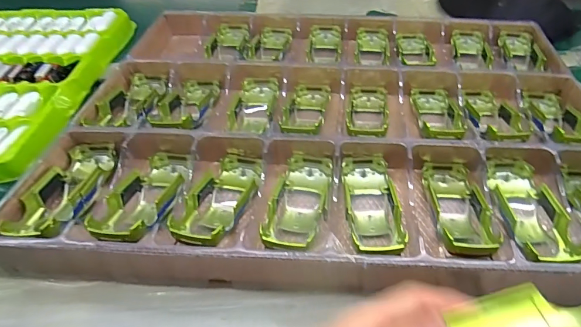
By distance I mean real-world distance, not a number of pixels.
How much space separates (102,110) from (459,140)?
0.46 metres

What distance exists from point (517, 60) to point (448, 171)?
310 mm

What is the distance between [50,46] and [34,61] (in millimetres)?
46

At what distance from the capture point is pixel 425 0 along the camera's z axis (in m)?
0.75

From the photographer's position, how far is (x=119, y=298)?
373 mm

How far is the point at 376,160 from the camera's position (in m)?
0.42

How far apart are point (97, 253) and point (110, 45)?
1.465 feet

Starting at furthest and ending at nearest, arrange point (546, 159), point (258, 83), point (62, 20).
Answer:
point (62, 20), point (258, 83), point (546, 159)

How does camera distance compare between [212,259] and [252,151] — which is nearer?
[212,259]

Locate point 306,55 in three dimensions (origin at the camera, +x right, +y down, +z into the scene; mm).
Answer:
(28, -171, 566)

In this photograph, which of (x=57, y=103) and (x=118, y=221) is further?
(x=57, y=103)

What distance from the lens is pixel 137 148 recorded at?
448 mm

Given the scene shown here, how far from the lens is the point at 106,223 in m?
0.39

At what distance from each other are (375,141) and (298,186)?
10.2 centimetres

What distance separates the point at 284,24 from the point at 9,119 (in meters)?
0.42

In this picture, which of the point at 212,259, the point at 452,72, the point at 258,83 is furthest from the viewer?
the point at 258,83

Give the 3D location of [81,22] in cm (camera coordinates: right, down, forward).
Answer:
(-38.6, -26.8, 72.9)

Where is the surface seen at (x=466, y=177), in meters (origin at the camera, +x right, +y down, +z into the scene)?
(0.207, 0.016, 0.400)

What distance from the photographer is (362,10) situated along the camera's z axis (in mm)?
745

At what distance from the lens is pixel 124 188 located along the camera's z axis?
0.41 metres

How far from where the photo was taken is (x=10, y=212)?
394mm

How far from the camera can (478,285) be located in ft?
1.08

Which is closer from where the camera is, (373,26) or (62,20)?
(373,26)
